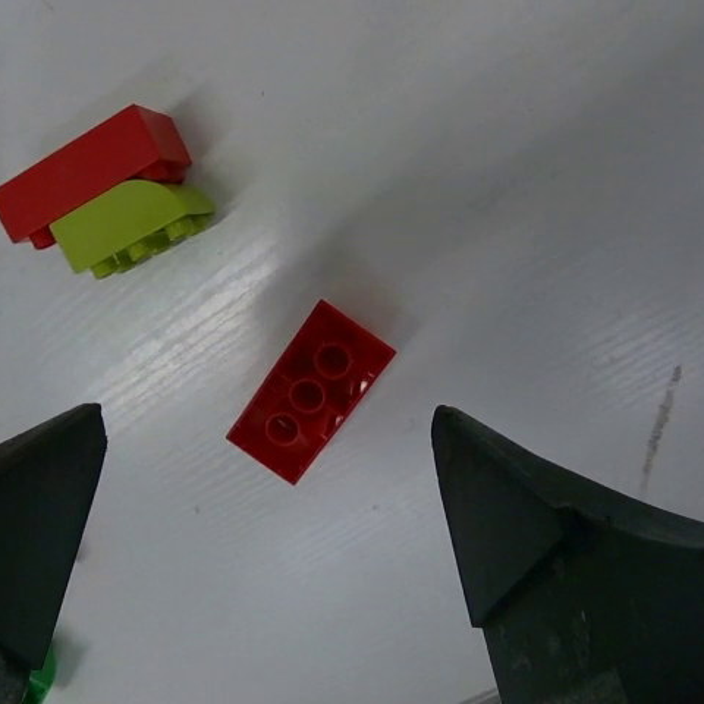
### Does the distance from the fingertips to the red lego at <332, 360>, in a straight line, come to more than 1 inch?
yes

### To narrow the gripper's gap from the yellow-green lego at <140, 219>, is a move to the left or to the right needed?
left

### In the image, to move the yellow-green lego at <140, 219> to the red lego at <332, 360>, is the direction down or up?
down

